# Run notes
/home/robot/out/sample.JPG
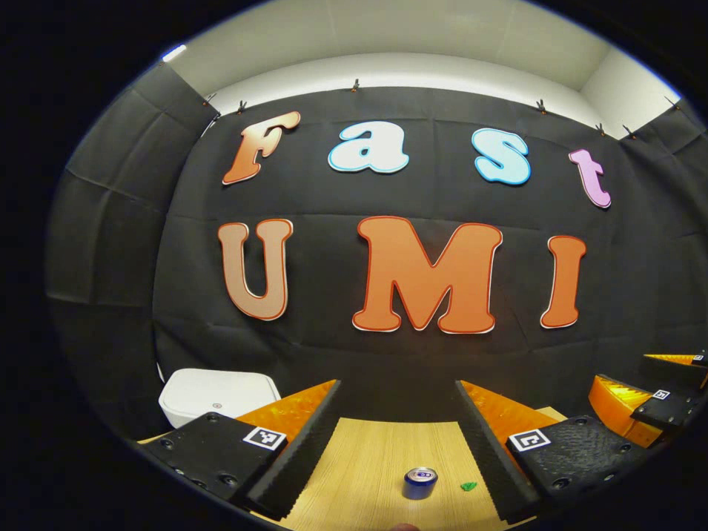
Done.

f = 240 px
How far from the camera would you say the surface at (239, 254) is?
0.692 metres
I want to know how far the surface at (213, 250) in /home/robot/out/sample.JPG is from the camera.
0.736 metres
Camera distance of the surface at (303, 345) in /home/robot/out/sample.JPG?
0.647 metres
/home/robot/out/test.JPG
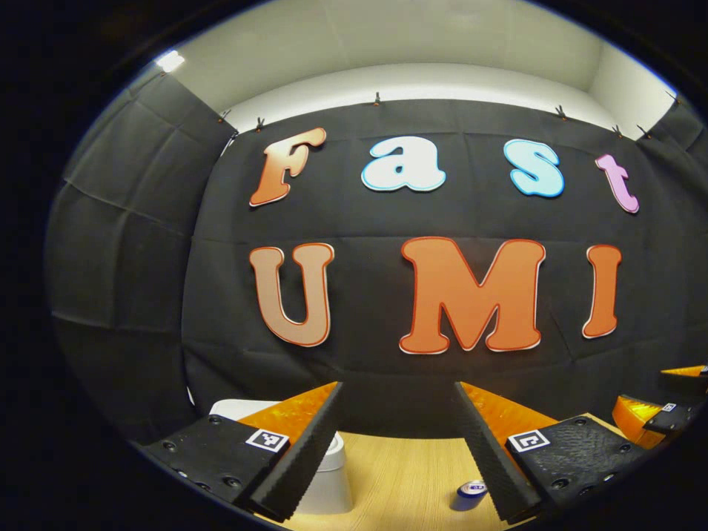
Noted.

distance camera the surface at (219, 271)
0.752 metres
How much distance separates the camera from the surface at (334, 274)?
0.642 metres
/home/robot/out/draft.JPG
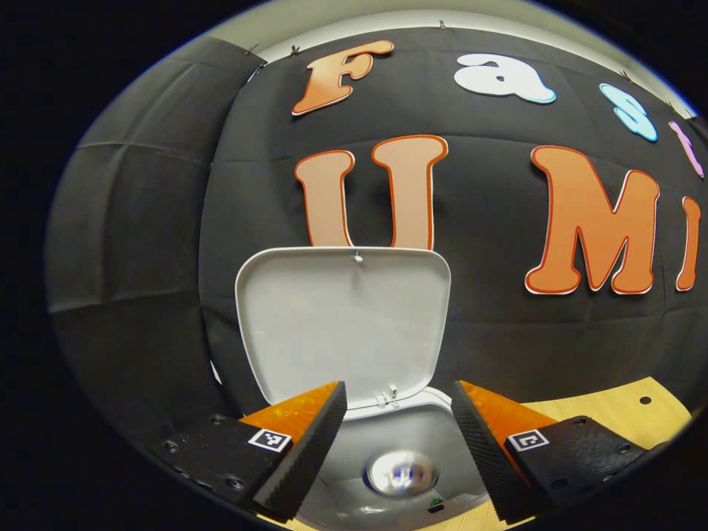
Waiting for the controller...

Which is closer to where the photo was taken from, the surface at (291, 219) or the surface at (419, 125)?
the surface at (419, 125)
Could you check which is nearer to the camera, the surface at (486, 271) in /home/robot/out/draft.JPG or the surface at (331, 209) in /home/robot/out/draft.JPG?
the surface at (486, 271) in /home/robot/out/draft.JPG
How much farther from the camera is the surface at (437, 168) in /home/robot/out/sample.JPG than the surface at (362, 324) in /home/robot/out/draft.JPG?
0.368 metres
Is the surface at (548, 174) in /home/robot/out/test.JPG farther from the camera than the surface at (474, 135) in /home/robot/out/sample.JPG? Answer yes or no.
no
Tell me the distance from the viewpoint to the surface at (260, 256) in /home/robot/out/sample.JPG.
0.682 metres
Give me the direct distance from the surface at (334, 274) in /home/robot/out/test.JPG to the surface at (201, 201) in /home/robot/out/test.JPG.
0.707 metres
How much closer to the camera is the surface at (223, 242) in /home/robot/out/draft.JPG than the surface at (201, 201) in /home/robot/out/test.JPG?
0.253 metres
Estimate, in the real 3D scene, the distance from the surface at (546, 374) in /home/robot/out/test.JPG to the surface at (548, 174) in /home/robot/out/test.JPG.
0.661 metres
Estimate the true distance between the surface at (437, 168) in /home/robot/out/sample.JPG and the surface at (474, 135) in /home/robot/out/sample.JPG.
0.204 metres
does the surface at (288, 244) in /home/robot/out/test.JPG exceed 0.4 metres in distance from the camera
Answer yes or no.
yes
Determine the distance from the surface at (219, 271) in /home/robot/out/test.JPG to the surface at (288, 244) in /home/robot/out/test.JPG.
0.295 metres
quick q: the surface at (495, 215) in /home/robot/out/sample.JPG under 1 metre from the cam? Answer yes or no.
yes
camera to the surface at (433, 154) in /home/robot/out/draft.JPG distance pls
0.342 metres
